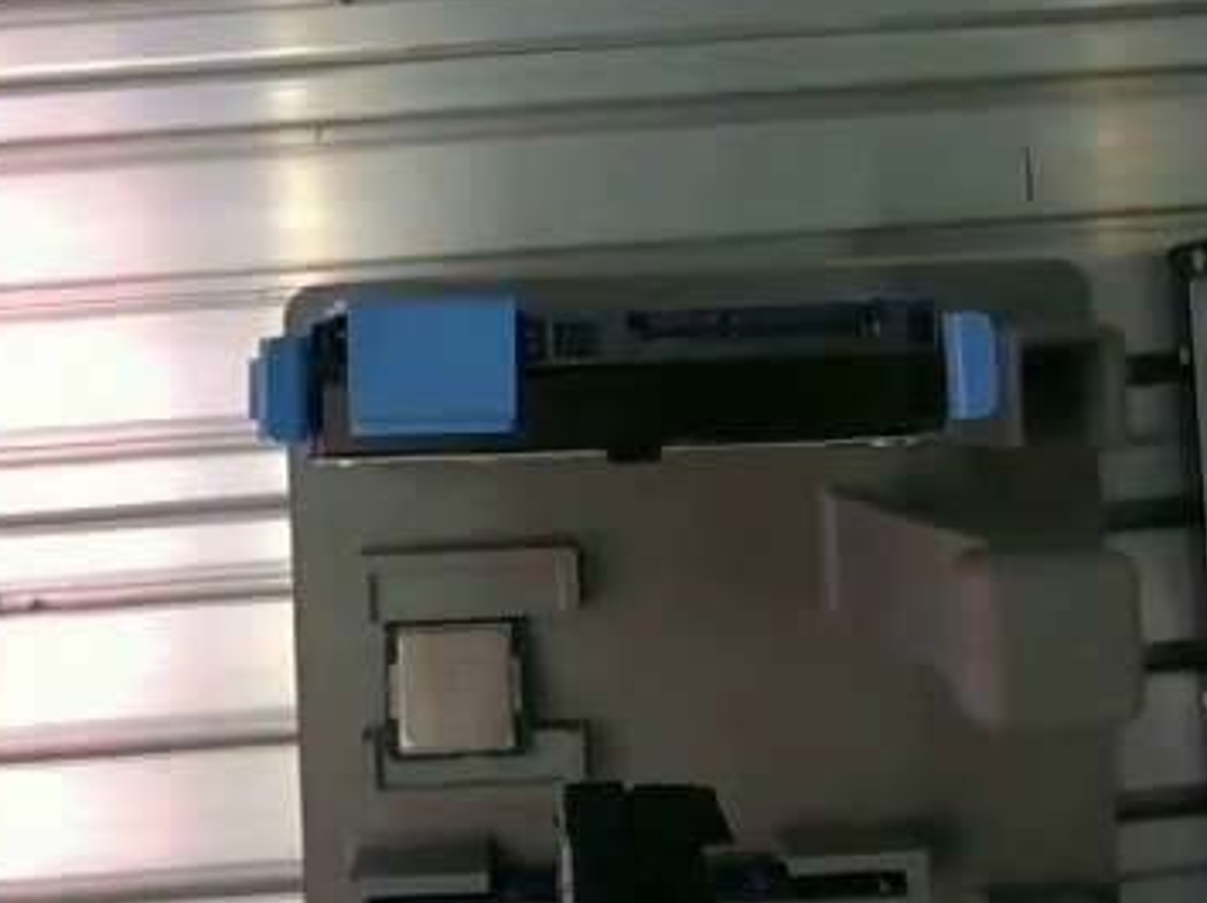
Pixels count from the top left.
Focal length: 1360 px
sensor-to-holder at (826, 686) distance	36.1 cm
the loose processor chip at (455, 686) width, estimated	3.4 cm
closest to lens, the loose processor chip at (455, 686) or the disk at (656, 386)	The disk
